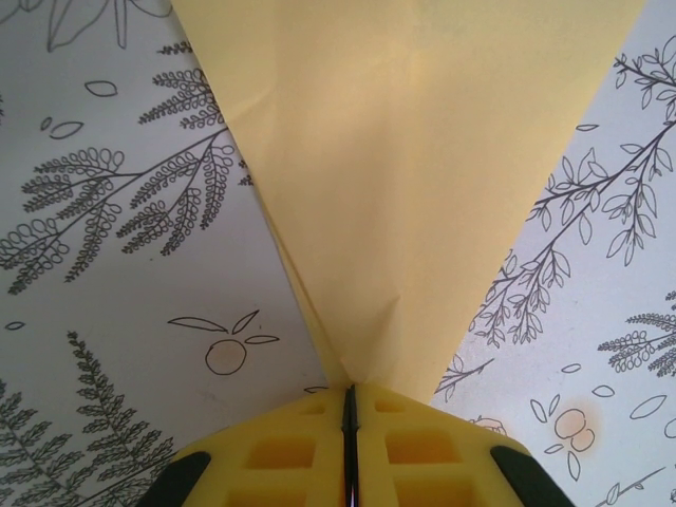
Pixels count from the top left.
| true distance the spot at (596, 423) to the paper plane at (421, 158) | 0.083 m. |
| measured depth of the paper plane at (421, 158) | 0.090 m. |
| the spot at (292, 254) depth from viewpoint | 0.087 m. |
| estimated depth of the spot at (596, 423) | 0.106 m. |
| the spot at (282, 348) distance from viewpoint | 0.090 m. |
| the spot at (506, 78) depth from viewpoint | 0.090 m. |
